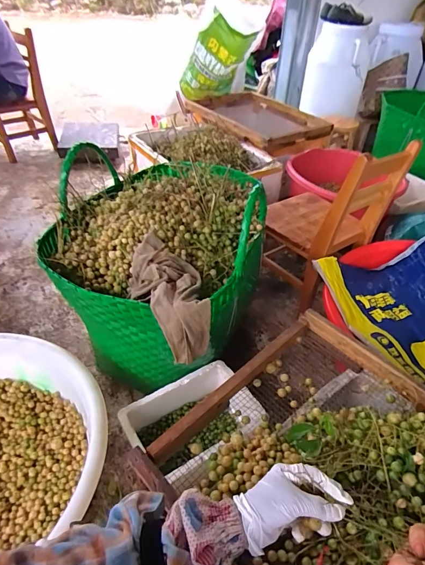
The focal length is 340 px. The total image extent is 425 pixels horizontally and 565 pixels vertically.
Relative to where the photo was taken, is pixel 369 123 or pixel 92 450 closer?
pixel 92 450

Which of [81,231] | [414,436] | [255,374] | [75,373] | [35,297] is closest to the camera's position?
[414,436]

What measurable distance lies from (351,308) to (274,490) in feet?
2.166

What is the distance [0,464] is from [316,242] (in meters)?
0.945

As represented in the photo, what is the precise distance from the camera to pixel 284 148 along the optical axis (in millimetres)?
1551

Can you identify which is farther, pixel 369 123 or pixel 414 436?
pixel 369 123

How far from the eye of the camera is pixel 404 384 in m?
0.582

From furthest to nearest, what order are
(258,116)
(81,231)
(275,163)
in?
1. (258,116)
2. (275,163)
3. (81,231)

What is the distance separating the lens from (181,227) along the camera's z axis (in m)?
0.834

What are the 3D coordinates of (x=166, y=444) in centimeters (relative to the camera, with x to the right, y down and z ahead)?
(-6.9, 24.8, 48.9)

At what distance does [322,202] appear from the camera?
1243 millimetres

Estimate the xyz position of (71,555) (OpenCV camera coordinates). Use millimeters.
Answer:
(-131, 254, 289)

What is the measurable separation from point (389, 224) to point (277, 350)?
93.0 cm

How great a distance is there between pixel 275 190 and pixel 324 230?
0.522 m

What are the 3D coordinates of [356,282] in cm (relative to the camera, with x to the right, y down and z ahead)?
(42.9, 0.7, 100.2)

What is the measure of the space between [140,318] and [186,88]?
1496 mm

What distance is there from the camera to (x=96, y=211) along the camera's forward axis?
0.909 metres

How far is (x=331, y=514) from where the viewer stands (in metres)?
0.330

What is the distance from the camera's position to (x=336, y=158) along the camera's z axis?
1552mm

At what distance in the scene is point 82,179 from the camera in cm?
195.7

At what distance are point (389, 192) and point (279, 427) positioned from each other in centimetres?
77.9

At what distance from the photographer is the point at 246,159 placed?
143.6 centimetres

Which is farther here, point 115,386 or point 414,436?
point 115,386
